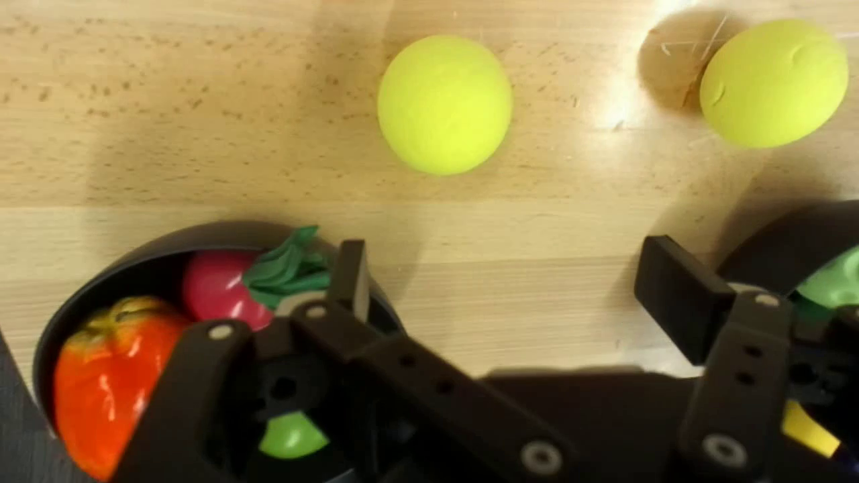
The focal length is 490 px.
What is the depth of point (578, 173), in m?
0.273
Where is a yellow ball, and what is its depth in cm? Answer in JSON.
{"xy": [445, 92], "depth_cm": 20.1}
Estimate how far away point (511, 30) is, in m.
0.235
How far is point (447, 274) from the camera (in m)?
0.291
